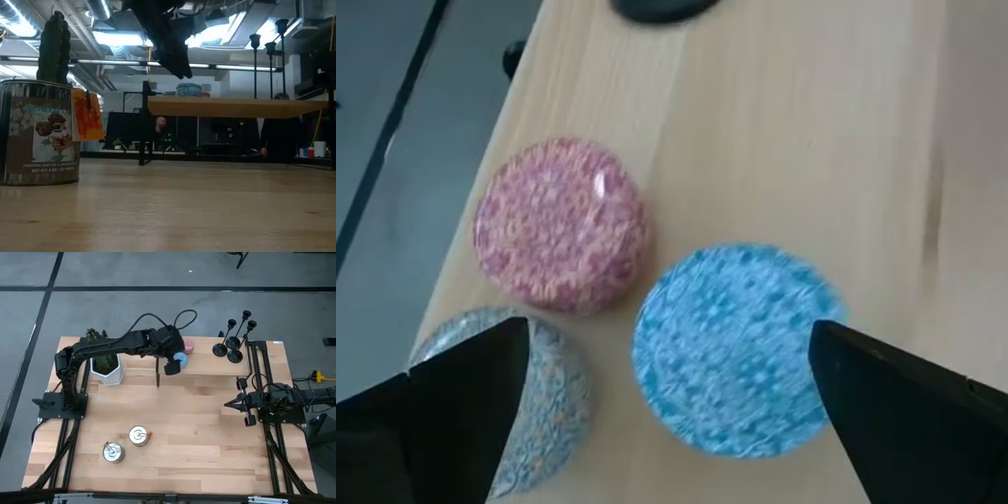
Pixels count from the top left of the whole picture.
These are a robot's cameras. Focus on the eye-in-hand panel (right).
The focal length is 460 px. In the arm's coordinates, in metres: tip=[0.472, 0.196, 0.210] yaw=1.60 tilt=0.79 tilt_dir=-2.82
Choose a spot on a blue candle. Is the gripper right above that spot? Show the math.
Blue candle: at (735, 346)
Where the gripper would land: (687, 358)
Error right in the image ≈ 0.014 m
Error up in the image ≈ 0.003 m
Image right, in the arm's axes = (cos(yaw), sin(yaw)) = (cos(1.60), sin(1.60)) = (-0.029, 1.000)
Image up, in the arm's axes = (-sin(yaw), cos(yaw)) = (-1.000, -0.029)
Move = error right · image right + error up · image up = 0.014 · (-0.029, 1.000) + 0.003 · (-1.000, -0.029) = (-0.003, 0.014) m
Goal = tip + move = (0.472, 0.196) + (-0.003, 0.014) = (0.469, 0.210) m
Distance to move = √((-0.003)² + 0.014²) = 0.014 m
Lined up (within 0.02 m)? 0.014 < 0.02, so yes
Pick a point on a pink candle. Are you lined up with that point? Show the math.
Pink candle: at (558, 224)
Where the gripper would land: (687, 358)
Error right in the image ≈ -0.042 m
Error up in the image ≈ 0.048 m
Image right, in the arm's axes = (cos(yaw), sin(yaw)) = (cos(1.60), sin(1.60)) = (-0.029, 1.000)
Image up, in the arm's axes = (-sin(yaw), cos(yaw)) = (-1.000, -0.029)
Move = error right · image right + error up · image up = -0.042 · (-0.029, 1.000) + 0.048 · (-1.000, -0.029) = (-0.047, -0.043) m
Goal = tip + move = (0.472, 0.196) + (-0.047, -0.043) = (0.425, 0.153) m
Distance to move = √((-0.047)² + (-0.043)²) = 0.064 m
Lined up (within 0.02 m)? 0.064 ≥ 0.02, so no
